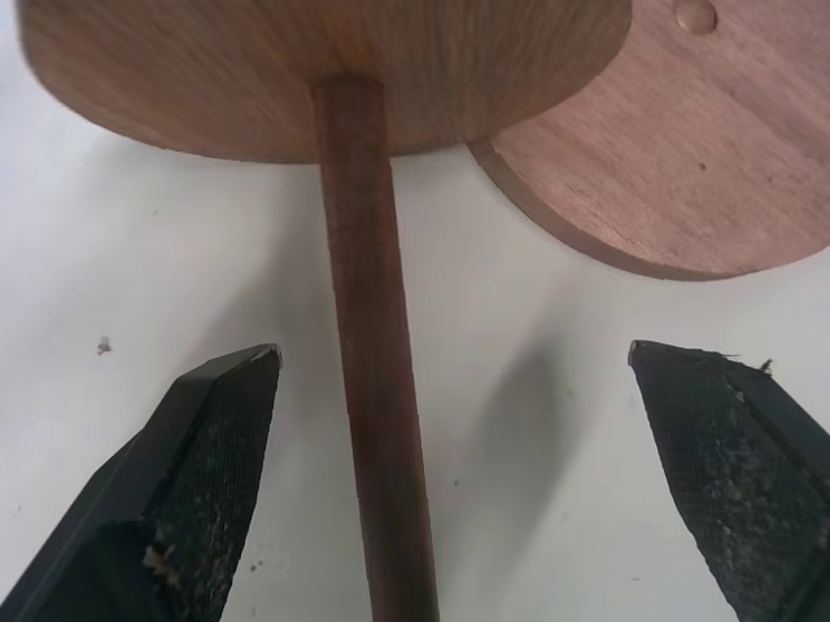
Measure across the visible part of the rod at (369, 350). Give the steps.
True size ≈ 1.2 cm
Edge pixels: (341, 353), (411, 346)
Apparent size = √((411 − 341)² + (353 − 346)²) = 70 px
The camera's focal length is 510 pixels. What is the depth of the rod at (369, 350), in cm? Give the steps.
Depth = focal length × true size / apparent size = 510 × 1.2 / 70 = 8.7 cm
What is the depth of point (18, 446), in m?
0.112
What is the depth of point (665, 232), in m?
0.124
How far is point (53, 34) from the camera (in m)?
0.069
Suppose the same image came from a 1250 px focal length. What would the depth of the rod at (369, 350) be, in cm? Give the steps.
Depth = focal length × true size / apparent size = 1250 × 1.2 / 70 = 21.4 cm
